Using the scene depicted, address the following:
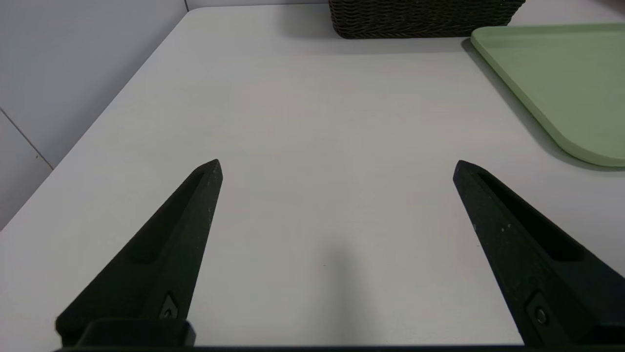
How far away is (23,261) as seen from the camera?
203 millimetres

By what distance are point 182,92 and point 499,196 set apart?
0.34 m

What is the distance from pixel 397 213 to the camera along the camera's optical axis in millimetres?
219

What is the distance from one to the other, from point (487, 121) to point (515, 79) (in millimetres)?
91

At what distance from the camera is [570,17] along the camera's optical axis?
47.6cm

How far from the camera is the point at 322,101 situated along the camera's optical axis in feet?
1.06

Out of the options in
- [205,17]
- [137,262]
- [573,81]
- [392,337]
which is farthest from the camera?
[205,17]

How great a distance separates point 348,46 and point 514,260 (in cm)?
38.8

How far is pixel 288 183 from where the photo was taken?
0.24m

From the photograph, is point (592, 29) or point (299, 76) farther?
point (592, 29)

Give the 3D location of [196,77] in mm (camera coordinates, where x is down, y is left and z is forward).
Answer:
(-118, 136, 370)

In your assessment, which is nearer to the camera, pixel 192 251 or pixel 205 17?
pixel 192 251

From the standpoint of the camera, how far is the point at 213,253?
0.664 feet

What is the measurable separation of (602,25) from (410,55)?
270 mm

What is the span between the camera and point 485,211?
10.0 centimetres

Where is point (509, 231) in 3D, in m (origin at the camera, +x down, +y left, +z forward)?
(0.015, -0.055, 0.087)

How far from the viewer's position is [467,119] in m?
0.29

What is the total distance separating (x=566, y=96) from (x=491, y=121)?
0.10 meters

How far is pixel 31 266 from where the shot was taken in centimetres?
20.0

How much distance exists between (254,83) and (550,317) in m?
0.34

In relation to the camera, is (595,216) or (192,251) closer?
(192,251)

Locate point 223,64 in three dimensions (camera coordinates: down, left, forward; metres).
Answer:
(-0.141, 0.110, 0.391)

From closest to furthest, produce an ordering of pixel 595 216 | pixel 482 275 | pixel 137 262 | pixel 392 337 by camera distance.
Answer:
pixel 137 262 → pixel 392 337 → pixel 482 275 → pixel 595 216
